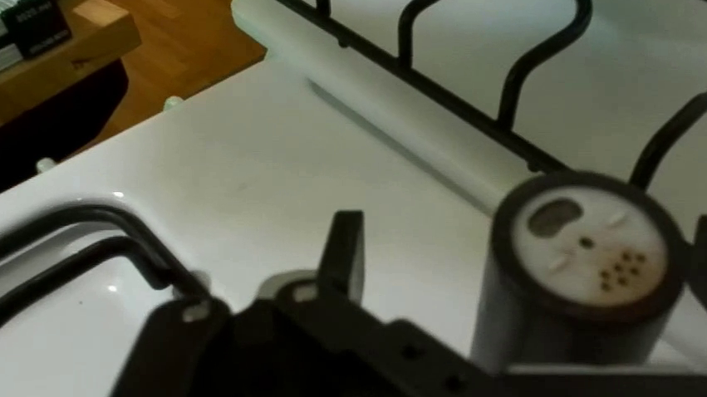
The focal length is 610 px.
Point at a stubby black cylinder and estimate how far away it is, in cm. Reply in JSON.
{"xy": [584, 276], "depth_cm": 11.2}
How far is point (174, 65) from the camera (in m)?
1.801
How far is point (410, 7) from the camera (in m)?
0.266
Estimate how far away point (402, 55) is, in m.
0.272
